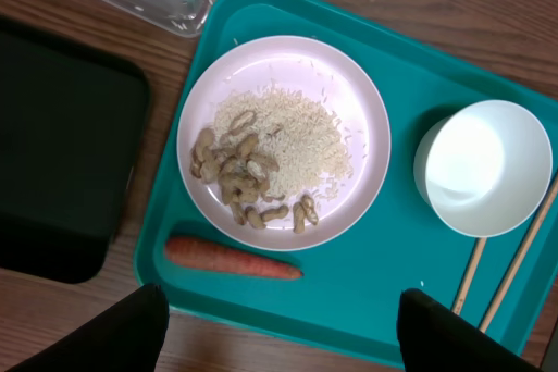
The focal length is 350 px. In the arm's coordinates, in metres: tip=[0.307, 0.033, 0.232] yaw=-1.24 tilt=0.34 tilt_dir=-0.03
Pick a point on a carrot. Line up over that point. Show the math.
Carrot: at (197, 253)
Spot straight below the gripper: (251, 183)
Gap right in the image: about -0.047 m
Gap up in the image: about -0.061 m
Image right, in the arm's axes = (cos(yaw), sin(yaw)) = (cos(-1.24), sin(-1.24)) = (0.325, -0.946)
Image up, in the arm's axes = (-sin(yaw), cos(yaw)) = (0.946, 0.325)
Move = gap right * image right + gap up * image up = -0.047 * (0.325, -0.946) + (-0.061) * (0.946, 0.325) = (-0.073, 0.025) m
New position = tip + move = (0.307, 0.033) + (-0.073, 0.025) = (0.234, 0.058) m
Distance to move = sqrt((-0.073)^2 + 0.025^2) = 0.077 m
Lined up to begin with (within 0.02 m)? 0.077 >= 0.02, so no
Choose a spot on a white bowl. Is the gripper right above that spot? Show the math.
White bowl: at (482, 163)
Spot straight below the gripper: (251, 183)
Gap right in the image: about 0.228 m
Gap up in the image: about 0.015 m
Image right, in the arm's axes = (cos(yaw), sin(yaw)) = (cos(-1.24), sin(-1.24)) = (0.325, -0.946)
Image up, in the arm's axes = (-sin(yaw), cos(yaw)) = (0.946, 0.325)
Move = gap right * image right + gap up * image up = 0.228 * (0.325, -0.946) + 0.015 * (0.946, 0.325) = (0.088, -0.211) m
New position = tip + move = (0.307, 0.033) + (0.088, -0.211) = (0.395, -0.178) m
Distance to move = sqrt(0.088^2 + (-0.211)^2) = 0.229 m
Lined up (within 0.02 m)? 0.229 >= 0.02, so no
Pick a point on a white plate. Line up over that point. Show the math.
White plate: at (290, 62)
Spot straight below the gripper: (251, 183)
Gap right in the image: about 0.036 m
Gap up in the image: about 0.104 m
Image right, in the arm's axes = (cos(yaw), sin(yaw)) = (cos(-1.24), sin(-1.24)) = (0.325, -0.946)
Image up, in the arm's axes = (-sin(yaw), cos(yaw)) = (0.946, 0.325)
Move = gap right * image right + gap up * image up = 0.036 * (0.325, -0.946) + 0.104 * (0.946, 0.325) = (0.110, 0.000) m
New position = tip + move = (0.307, 0.033) + (0.110, 0.000) = (0.417, 0.033) m
Distance to move = sqrt(0.110^2 + 0.000^2) = 0.110 m
Lined up to begin with (within 0.02 m)? 0.110 >= 0.02, so no
